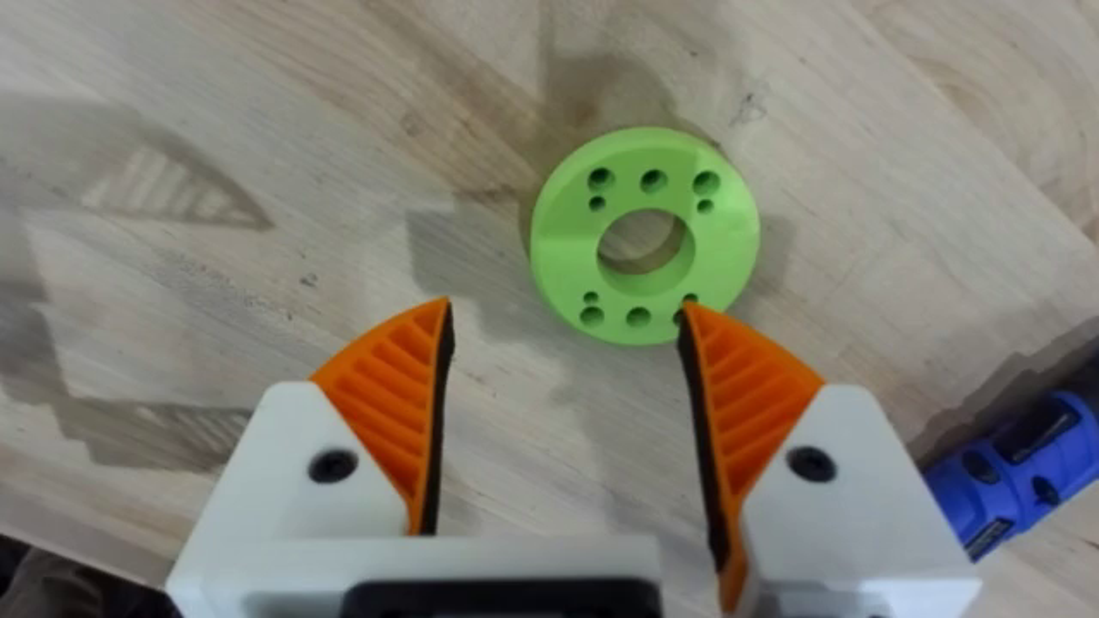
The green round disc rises 21 mm from the work surface.
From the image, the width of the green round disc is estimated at 86 mm.
